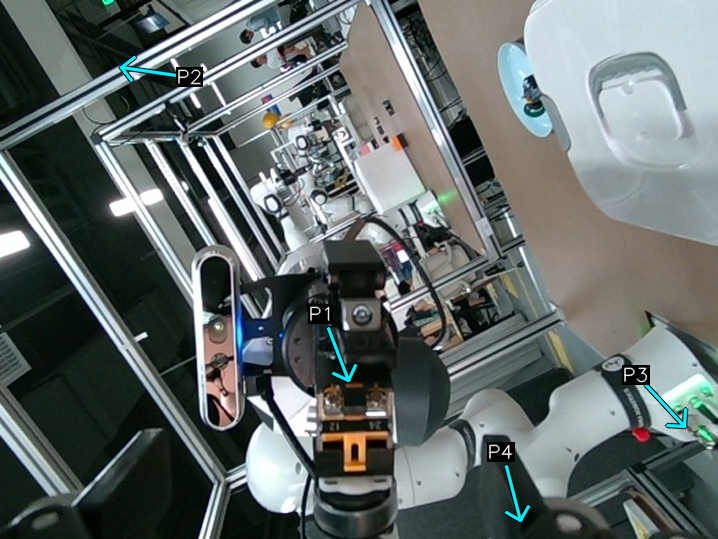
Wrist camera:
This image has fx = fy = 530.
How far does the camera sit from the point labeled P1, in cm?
31.8 centimeters.
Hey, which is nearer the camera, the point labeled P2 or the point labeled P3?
The point labeled P3.
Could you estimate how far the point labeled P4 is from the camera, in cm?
11.5 centimeters.
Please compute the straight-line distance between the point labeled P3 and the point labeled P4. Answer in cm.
92.7 centimeters.
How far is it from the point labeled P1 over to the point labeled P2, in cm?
132.4 centimeters.
